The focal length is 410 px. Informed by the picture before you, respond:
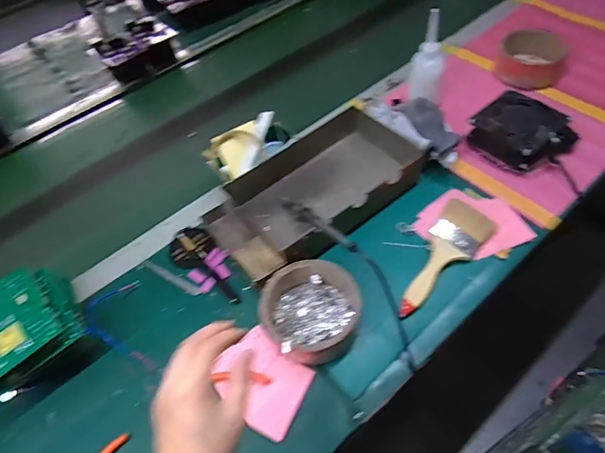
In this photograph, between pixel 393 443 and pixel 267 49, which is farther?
pixel 393 443

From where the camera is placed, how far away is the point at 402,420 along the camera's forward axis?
47.58 inches

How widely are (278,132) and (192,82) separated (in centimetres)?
44.2

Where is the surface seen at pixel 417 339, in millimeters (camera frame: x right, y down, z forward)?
(144, 141, 497)

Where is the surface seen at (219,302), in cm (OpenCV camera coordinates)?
(-11.7, 10.7, 57.9)

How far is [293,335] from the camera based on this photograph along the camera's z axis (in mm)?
524

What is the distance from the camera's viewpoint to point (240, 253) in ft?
1.900

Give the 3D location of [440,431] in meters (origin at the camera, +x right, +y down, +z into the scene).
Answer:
(0.420, 0.623, 1.207)

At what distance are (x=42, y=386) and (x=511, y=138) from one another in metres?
0.757

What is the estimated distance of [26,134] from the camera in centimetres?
88.0

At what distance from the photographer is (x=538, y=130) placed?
2.071 ft

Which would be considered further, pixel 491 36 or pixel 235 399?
pixel 491 36

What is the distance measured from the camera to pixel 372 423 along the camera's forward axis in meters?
1.203

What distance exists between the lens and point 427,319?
1.689 ft

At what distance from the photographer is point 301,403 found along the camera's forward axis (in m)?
0.484

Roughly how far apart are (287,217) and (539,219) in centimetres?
37.7

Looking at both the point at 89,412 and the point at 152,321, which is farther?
the point at 152,321

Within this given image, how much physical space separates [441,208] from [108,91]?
0.807 m

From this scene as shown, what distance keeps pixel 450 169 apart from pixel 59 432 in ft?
2.123

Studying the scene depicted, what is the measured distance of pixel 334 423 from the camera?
472mm

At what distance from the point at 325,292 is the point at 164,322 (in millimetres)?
227

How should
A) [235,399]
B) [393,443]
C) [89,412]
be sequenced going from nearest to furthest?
[235,399]
[89,412]
[393,443]

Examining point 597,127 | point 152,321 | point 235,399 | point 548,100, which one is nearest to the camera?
point 235,399
